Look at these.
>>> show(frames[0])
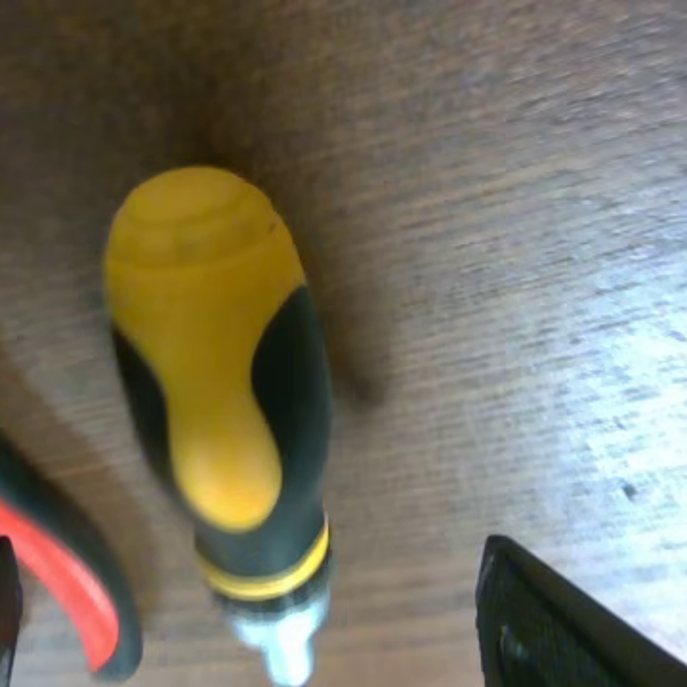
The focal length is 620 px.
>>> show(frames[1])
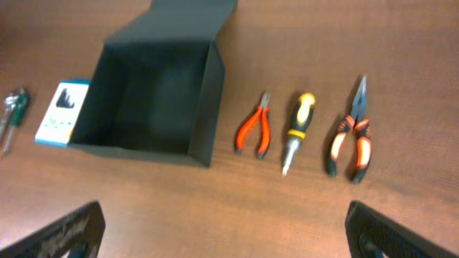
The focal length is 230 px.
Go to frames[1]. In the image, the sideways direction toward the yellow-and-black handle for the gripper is right.
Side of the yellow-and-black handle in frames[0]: left.
